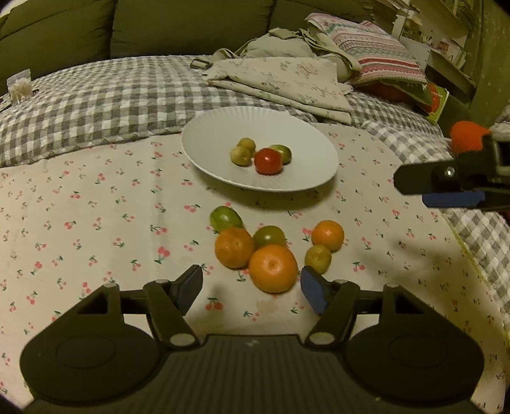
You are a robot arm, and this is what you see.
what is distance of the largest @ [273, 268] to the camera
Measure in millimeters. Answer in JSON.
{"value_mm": 190}

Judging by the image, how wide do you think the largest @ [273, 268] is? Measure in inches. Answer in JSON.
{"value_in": 1.6}

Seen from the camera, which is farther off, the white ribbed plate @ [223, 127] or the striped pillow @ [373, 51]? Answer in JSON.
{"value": "striped pillow"}

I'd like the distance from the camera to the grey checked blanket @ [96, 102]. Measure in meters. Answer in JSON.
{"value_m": 0.304}

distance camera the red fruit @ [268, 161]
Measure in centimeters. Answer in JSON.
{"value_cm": 29.3}

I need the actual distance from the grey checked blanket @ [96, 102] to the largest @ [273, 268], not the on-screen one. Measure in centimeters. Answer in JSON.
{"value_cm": 38.1}

